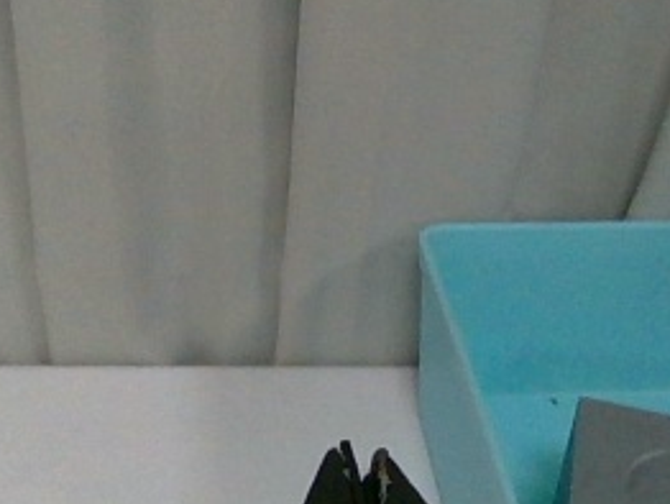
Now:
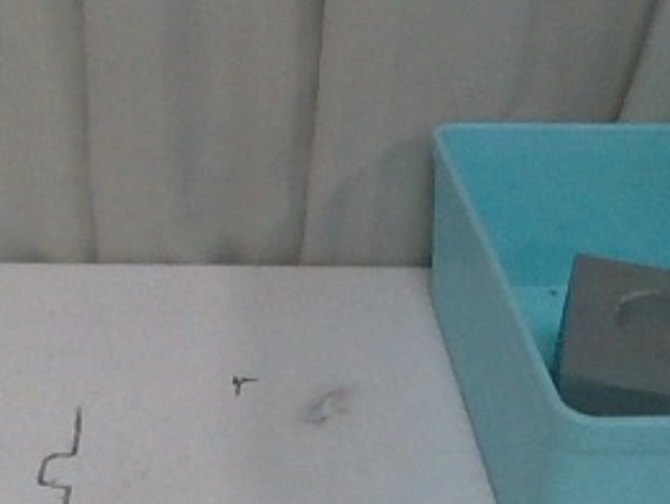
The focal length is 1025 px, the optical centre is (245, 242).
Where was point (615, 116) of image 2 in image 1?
[626, 204]
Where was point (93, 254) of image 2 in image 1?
[45, 354]
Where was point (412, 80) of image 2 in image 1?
[395, 178]
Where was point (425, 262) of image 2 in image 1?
[413, 364]
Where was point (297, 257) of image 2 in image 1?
[272, 357]
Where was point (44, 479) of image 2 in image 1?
out of view
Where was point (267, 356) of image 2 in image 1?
[233, 488]
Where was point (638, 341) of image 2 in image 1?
out of view
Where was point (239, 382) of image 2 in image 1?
out of view
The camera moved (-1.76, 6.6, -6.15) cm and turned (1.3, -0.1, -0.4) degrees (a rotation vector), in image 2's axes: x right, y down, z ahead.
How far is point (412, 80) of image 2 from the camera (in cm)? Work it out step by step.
Match in image 1: (395, 178)
Lens distortion: small
With the camera's turn undone = (395, 178) rotated by (-1.3, 0.1, 0.4) degrees = (397, 202)
Disparity in y = 202 − 80 = 122 px
Pixels from centre = 202 − 242 = -40 px
Depth = (focal length × move down − pixels from centre × move ahead) ÷ disparity = (1025 × 6.6 − (-40) × (-6.15)) ÷ 122 = (6765 − 246) ÷ 122 = 6519 ÷ 122 = 53.4 cm
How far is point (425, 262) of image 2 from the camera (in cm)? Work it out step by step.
Match in image 1: (413, 364)
Lens distortion: small
With the camera's turn undone = (413, 364) rotated by (-1.3, 0.1, 0.4) degrees = (414, 389)
Disparity in y = 389 − 262 = 127 px
Pixels from centre = 389 − 242 = 147 px
Depth = (focal length × move down − pixels from centre × move ahead) ÷ disparity = (1025 × 6.6 − 147 × (-6.15)) ÷ 127 = (6765 − (-904.05)) ÷ 127 = 7669.05 ÷ 127 = 60.4 cm
